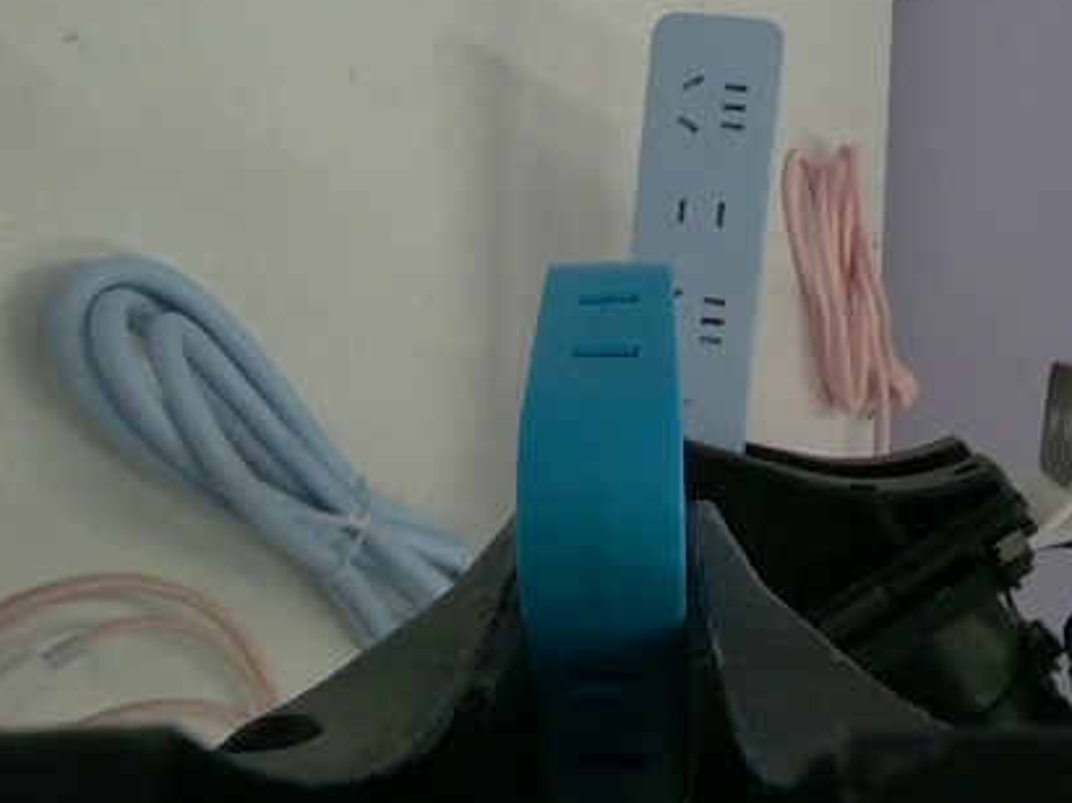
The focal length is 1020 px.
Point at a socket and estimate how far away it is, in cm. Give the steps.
Position in the image: (718, 63)
Opposite edges: (633, 223), (766, 236)
Span in pixels = √((766 − 633)² + (236 − 223)²) = 134 px
Physical span ≈ 4.4 cm
Depth = focal length × physical span / span in pixels = 1020 × 4.4 / 134 = 33.5 cm
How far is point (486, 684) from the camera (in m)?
0.086
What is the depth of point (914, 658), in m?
0.316
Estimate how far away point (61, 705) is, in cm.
23.5
